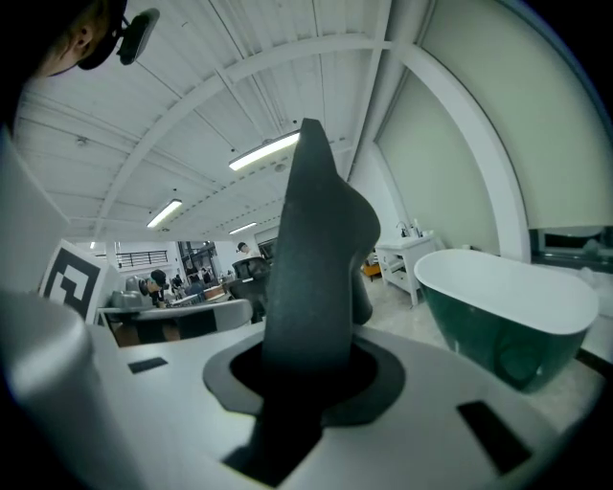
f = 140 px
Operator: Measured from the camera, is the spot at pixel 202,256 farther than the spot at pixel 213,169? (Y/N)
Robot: Y
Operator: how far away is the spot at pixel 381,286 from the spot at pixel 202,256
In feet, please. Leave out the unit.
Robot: 17.1
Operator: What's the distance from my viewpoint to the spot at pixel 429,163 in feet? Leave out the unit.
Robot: 4.2
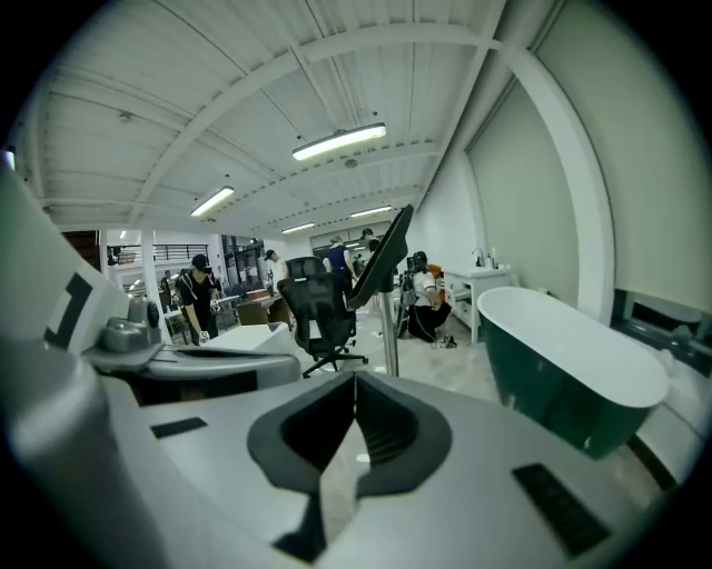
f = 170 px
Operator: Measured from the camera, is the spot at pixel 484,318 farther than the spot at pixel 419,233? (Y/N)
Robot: N
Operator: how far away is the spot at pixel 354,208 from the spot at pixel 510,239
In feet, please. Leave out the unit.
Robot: 12.1
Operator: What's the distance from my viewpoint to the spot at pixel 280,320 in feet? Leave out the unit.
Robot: 9.5
